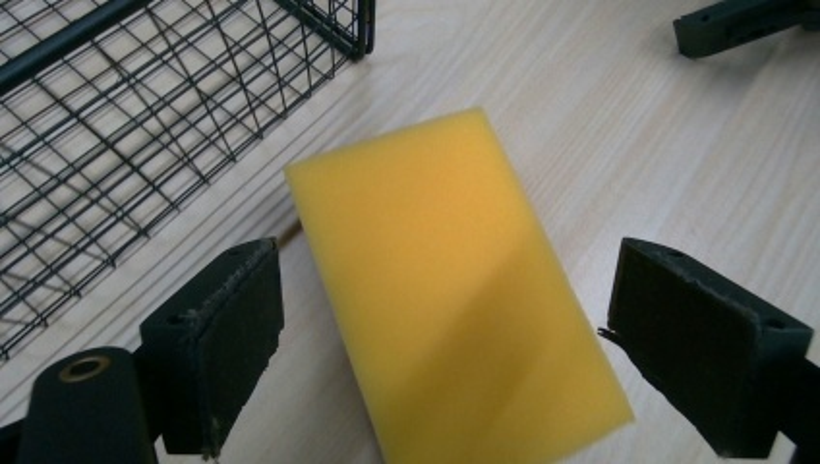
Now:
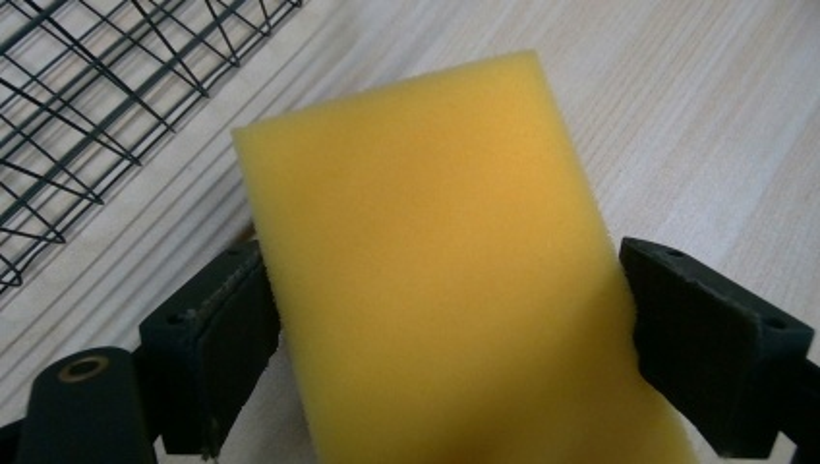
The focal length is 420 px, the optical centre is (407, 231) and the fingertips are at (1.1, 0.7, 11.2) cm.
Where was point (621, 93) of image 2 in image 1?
[562, 152]
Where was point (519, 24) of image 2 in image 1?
[489, 99]
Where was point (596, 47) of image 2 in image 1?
[544, 118]
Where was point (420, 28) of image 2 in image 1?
[417, 98]
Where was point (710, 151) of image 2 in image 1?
[625, 195]
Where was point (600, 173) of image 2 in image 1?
[546, 207]
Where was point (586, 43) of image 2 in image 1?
[537, 115]
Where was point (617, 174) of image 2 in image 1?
[558, 209]
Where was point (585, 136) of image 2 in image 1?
[535, 180]
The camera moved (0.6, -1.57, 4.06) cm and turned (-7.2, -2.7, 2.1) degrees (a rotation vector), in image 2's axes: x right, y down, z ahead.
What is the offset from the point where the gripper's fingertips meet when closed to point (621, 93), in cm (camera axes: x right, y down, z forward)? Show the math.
Match in image 1: (562, 152)
Lens distortion: small
Corrected for the turn = (562, 152) rotated by (7.2, 2.7, -2.1) degrees = (586, 87)
Parallax in x = 586 - 621 = -35 px
Pixels from centre = 586 - 407 = 179 px
Depth = (focal length * move right - pixels from centre * move ahead) / parallax = (420 * 0.6 - 179 * 4.06) / (-35) = (252 - 726.74) / (-35) = -474.74 / (-35) = 13.6 cm
Right of the camera = (x - centre x) * depth / focal length = (621 - 407) * 13.6 / 420 = 6.9 cm
Down from the camera = (y - centre y) * depth / focal length = (93 - 231) * 13.6 / 420 = -4.5 cm
Offset = (right, down, depth) - fingertips = (6.9, -4.5, 13.6) - (1.1, 0.7, 11.2) = (5.8, -5.2, 2.4) cm
Between the fingers? no
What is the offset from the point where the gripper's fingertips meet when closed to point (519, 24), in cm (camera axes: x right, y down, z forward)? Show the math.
Match in image 1: (489, 99)
Lens distortion: small, but the shift is too small to rely on once the turn is undone
Depth by eye ~ 13.2 cm
Right of the camera = (x - centre x) * depth / focal length = (519 - 407) * 13.2 / 420 = 3.5 cm
Down from the camera = (y - centre y) * depth / focal length = (24 - 231) * 13.2 / 420 = -6.5 cm
Offset = (right, down, depth) - fingertips = (3.5, -6.5, 13.2) - (1.1, 0.7, 11.2) = (2.4, -7.2, 2.0) cm
Between the fingers? no
